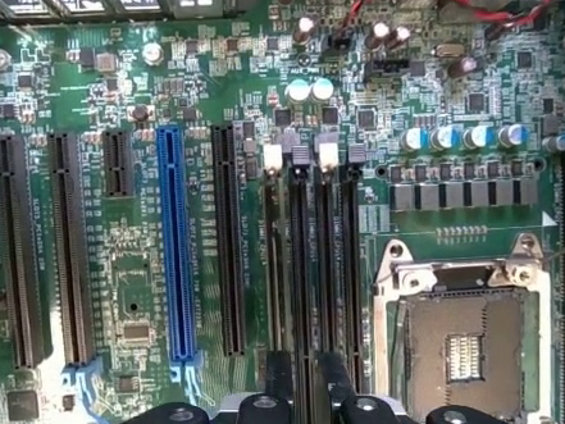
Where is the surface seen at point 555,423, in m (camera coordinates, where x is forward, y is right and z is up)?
(0.217, 0.118, -0.092)

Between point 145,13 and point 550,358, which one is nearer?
point 145,13

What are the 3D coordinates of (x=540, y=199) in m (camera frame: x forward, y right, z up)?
(0.214, 0.108, 0.005)

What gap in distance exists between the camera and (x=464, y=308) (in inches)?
8.31

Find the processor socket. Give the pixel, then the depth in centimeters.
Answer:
(465,343), 21.2 centimeters

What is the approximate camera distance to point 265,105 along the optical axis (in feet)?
0.664

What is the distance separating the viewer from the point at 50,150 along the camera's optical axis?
18.8cm

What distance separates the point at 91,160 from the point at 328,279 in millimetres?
106

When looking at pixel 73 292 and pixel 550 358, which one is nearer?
pixel 73 292

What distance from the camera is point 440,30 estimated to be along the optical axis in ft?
0.682

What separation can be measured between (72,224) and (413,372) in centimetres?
15.0

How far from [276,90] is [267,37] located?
2.1 centimetres

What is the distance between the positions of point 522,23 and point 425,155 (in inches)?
2.49

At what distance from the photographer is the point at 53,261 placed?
196 mm

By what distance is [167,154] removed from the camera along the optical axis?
191 mm

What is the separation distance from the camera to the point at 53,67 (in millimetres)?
194

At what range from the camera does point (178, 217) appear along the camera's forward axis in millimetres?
193
